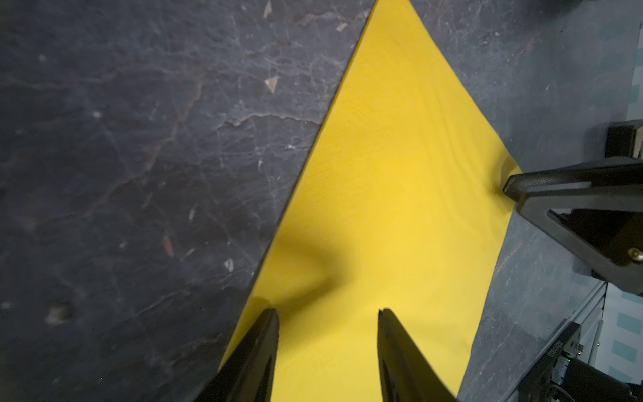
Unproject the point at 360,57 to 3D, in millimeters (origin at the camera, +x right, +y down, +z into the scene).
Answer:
(16, -60, 106)

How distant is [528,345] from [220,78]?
397 mm

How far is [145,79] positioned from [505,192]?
0.747 ft

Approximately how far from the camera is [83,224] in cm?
6.6

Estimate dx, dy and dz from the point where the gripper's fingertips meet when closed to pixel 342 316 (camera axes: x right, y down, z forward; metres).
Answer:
(0.010, 0.008, 0.022)

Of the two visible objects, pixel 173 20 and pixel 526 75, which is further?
pixel 526 75

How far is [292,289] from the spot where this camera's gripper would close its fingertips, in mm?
19

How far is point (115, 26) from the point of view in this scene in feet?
0.211

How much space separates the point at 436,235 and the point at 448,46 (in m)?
0.109

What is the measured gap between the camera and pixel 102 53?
6.4cm

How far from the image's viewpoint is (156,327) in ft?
0.254

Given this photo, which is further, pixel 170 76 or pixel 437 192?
pixel 437 192

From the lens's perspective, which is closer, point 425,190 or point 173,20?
point 173,20

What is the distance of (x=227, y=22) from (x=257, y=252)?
0.080 metres

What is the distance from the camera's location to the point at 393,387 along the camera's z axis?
77mm

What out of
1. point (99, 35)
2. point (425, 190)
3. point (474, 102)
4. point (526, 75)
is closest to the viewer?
point (99, 35)

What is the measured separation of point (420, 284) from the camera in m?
0.143

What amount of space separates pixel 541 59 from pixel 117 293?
0.324 meters

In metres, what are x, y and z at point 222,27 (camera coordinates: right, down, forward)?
(-0.036, -0.054, 0.077)

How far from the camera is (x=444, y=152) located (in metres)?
0.142

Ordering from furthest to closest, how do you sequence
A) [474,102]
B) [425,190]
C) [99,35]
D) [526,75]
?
1. [526,75]
2. [474,102]
3. [425,190]
4. [99,35]

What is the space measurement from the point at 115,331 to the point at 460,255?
0.189 meters

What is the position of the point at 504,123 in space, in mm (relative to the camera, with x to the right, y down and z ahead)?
(144, -53, 181)

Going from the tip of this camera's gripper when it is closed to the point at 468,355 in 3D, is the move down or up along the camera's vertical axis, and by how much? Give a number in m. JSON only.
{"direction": "down", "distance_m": 0.077}

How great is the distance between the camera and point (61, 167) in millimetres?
62

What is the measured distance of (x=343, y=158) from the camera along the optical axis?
4.20 inches

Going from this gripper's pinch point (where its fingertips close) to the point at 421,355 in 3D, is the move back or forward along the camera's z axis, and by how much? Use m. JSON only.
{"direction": "back", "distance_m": 0.025}
